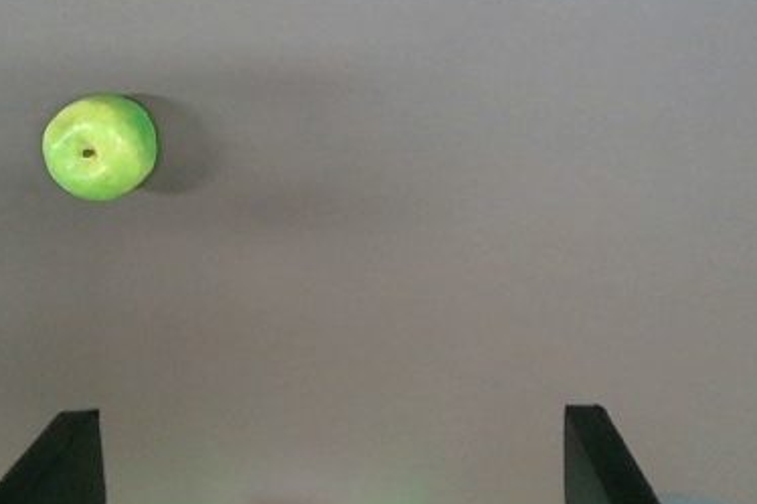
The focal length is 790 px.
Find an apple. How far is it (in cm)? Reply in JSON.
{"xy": [100, 142], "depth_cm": 57.3}
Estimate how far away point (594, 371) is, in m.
0.69
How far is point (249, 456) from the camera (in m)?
0.71
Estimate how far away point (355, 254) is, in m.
0.67
